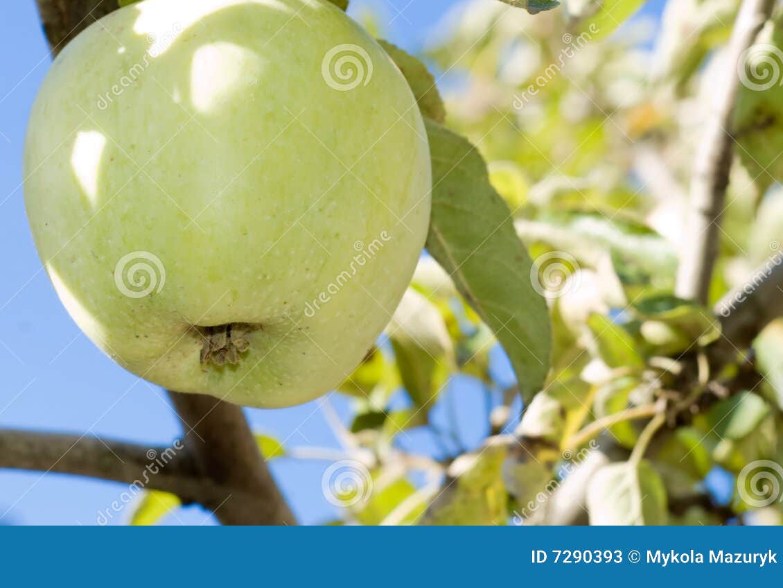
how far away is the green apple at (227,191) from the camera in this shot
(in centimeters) 28.3 cm
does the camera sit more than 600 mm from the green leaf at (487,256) nope
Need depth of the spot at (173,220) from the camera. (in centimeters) 28.4 cm
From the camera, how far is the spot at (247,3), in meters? 0.298 m
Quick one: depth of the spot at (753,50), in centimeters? 43.9 cm
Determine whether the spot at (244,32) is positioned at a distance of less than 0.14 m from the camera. nope
